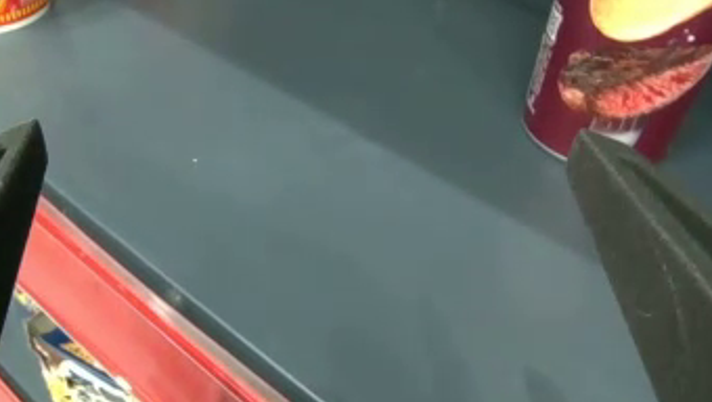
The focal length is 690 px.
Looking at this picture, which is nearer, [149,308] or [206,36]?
[149,308]

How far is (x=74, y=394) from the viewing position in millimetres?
547

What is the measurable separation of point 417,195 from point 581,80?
84 mm

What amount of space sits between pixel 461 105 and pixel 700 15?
11.2 centimetres

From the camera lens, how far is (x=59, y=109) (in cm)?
31.5

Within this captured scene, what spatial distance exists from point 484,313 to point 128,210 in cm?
14.5

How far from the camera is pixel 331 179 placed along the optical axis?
0.301m

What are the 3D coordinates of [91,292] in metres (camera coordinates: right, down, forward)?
(-0.104, 0.036, 0.259)

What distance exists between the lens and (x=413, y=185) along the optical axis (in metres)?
0.305

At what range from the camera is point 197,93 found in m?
0.335

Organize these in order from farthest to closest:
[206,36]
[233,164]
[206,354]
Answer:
[206,36], [233,164], [206,354]

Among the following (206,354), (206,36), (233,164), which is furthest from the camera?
(206,36)

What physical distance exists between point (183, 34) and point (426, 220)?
180 mm

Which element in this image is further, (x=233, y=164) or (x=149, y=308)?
(x=233, y=164)

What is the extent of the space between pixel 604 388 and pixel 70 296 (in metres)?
0.202

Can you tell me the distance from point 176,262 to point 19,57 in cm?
17.1

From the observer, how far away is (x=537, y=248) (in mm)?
287

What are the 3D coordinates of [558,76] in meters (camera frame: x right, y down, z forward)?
(0.086, -0.055, 0.309)

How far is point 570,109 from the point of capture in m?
0.312

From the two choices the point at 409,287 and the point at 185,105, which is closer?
the point at 409,287

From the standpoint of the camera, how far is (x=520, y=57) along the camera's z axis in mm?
384

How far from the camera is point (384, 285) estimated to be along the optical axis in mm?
263

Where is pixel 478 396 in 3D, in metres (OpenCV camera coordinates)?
(0.039, 0.064, 0.236)
